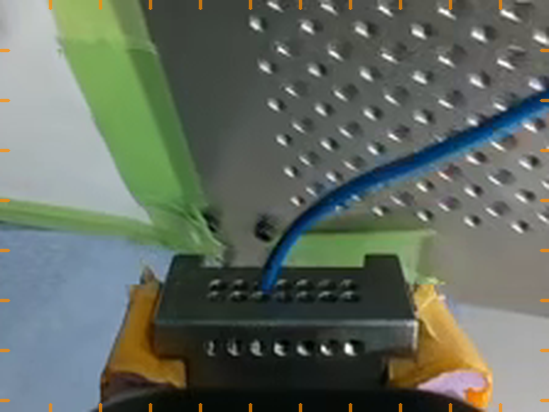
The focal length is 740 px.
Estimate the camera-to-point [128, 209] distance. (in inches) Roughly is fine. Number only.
16
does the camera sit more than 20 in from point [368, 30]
no
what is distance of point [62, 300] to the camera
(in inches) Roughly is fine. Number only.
20
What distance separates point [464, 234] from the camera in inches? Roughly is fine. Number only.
13
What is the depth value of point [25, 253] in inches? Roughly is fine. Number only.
19
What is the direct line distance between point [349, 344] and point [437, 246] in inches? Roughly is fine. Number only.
10
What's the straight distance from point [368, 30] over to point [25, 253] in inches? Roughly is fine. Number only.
12
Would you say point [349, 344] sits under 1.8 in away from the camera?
no
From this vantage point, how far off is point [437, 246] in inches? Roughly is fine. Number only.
14
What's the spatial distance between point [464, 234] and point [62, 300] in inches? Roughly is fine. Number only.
11
